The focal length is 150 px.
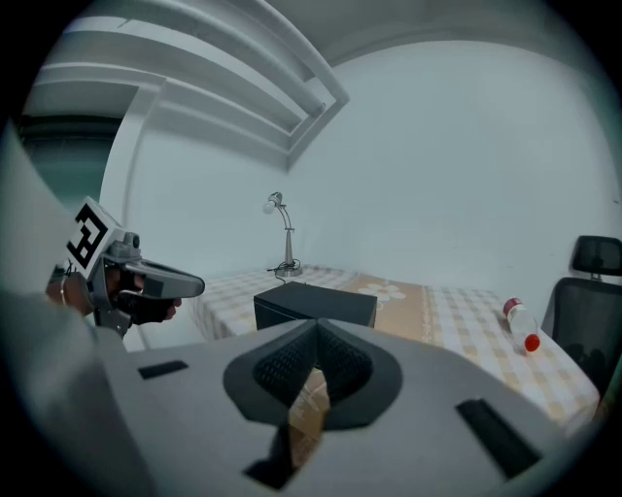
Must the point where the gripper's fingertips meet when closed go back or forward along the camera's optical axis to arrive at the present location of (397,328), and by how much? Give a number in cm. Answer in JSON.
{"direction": "forward", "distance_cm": 18.4}

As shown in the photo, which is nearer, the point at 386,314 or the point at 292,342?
the point at 292,342

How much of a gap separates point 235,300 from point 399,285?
0.65 m

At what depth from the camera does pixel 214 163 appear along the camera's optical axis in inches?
25.03

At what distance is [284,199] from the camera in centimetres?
104.0

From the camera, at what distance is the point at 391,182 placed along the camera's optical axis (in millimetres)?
635

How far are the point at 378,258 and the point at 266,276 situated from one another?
0.58m

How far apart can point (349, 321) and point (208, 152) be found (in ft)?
3.16

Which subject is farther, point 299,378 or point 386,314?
point 386,314

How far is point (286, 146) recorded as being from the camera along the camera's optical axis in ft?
3.35

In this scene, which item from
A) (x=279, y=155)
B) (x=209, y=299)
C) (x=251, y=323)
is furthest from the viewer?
(x=279, y=155)

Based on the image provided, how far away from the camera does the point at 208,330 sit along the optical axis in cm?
37.4

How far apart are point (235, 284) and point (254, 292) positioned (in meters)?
0.13

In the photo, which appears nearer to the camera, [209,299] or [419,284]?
[209,299]

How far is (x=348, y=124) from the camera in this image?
73.3cm

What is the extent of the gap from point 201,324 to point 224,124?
3.415 feet

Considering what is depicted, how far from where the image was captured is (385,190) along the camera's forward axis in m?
0.66

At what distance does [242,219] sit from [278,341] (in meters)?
0.87

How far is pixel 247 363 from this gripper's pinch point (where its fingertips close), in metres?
0.06

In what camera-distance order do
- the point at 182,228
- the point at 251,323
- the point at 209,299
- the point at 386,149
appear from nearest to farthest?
the point at 251,323 → the point at 209,299 → the point at 182,228 → the point at 386,149

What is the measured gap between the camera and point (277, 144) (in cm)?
95.5

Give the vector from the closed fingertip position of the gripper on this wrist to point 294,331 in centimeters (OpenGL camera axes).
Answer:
(-0.5, 0.2, 2.6)

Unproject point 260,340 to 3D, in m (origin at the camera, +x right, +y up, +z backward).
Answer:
(-0.028, -0.048, -0.066)

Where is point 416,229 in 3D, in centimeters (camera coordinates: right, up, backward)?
(45.9, 8.2, -58.6)

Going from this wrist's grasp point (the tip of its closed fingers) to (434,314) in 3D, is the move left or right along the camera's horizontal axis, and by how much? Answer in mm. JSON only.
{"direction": "right", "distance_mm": 345}

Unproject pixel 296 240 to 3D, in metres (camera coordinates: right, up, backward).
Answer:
(-0.131, 0.052, -1.017)

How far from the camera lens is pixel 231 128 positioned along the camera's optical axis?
67.1cm
